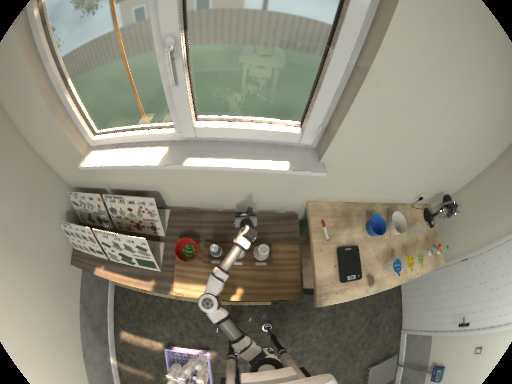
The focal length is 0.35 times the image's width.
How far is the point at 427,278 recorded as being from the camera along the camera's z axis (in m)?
1.231

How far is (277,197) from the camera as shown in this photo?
1.061 m

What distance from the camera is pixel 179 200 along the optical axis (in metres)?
1.099

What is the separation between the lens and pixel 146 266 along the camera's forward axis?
2.968 feet

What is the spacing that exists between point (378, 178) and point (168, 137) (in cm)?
112.9

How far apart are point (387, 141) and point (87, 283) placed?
2.404 m

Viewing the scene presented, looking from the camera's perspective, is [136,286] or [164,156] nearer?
[164,156]

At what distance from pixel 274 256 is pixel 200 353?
4.102ft

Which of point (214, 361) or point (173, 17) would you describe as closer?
point (173, 17)

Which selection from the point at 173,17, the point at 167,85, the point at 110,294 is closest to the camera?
the point at 173,17

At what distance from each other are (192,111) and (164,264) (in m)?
0.904

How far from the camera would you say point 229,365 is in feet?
2.006

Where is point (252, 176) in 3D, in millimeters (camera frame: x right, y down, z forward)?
(-17, -75, 864)

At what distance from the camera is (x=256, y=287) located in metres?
0.951

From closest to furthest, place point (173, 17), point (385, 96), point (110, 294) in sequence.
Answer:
point (173, 17) → point (385, 96) → point (110, 294)

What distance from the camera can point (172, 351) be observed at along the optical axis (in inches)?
45.09

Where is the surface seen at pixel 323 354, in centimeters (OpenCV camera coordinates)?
(72.2, 173.7, 124.9)

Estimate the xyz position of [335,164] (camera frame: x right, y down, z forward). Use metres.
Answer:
(0.370, -0.128, 0.770)

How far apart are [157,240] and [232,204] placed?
0.565 metres

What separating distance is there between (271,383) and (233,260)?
21.33 inches

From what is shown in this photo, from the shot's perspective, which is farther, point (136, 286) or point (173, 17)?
point (136, 286)

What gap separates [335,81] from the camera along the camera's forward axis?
471mm

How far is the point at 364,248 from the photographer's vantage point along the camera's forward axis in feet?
3.179
